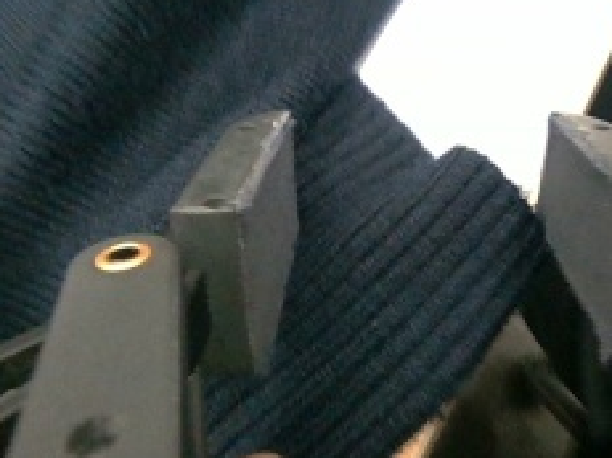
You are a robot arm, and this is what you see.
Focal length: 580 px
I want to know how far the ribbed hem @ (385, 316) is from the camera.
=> About 5.1 inches from the camera.
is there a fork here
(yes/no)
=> no
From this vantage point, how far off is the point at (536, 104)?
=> That's 5.7 inches.
